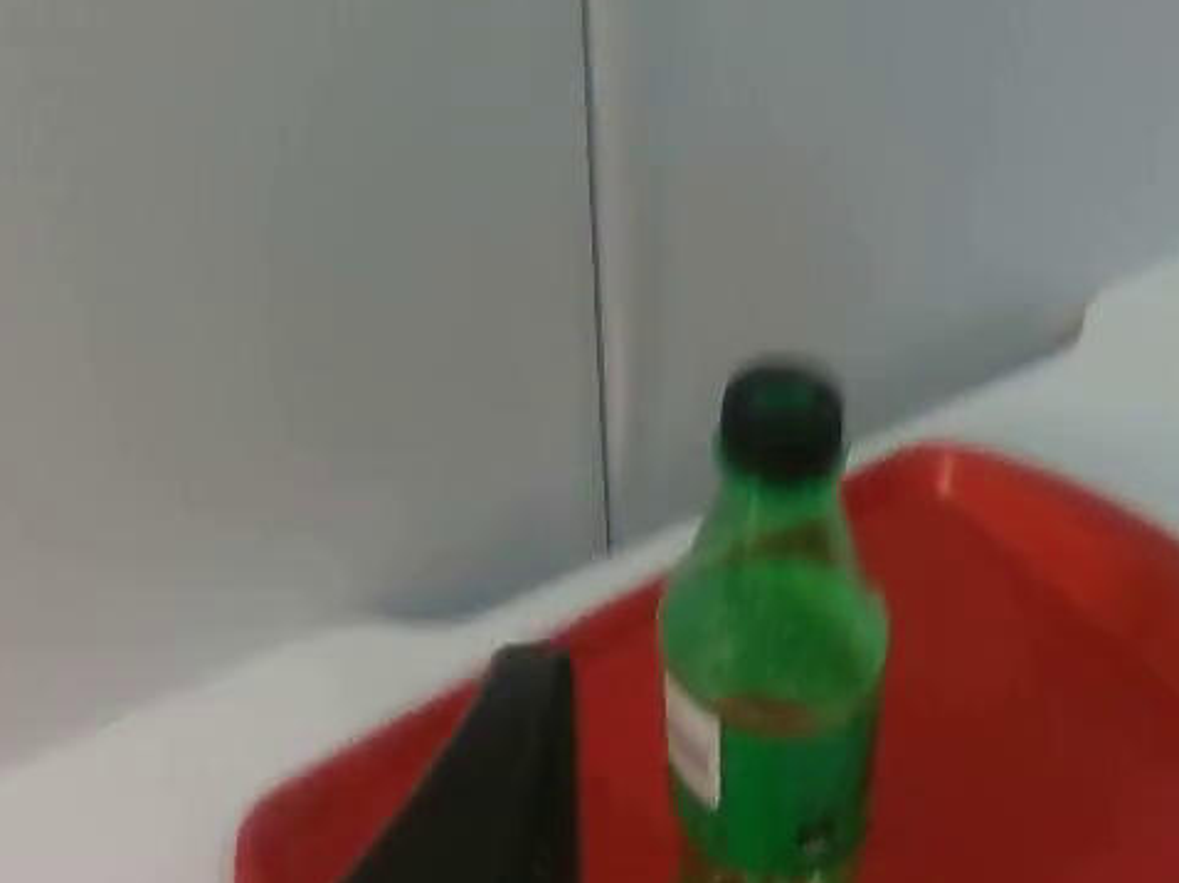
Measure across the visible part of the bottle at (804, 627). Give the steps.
Actual span ≈ 5.8 cm
Edges: (659, 627), (886, 627)
Span in pixels = 886 - 659 = 227 px
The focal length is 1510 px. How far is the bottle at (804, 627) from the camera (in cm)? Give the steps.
Distance from the camera = focal length × actual span / span in pixels = 1510 × 5.8 / 227 = 38.6 cm
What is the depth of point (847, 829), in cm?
40.9
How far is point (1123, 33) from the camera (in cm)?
67.8
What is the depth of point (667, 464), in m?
0.676
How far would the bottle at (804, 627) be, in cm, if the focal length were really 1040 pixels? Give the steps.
Distance from the camera = focal length × actual span / span in pixels = 1040 × 5.8 / 227 = 26.6 cm
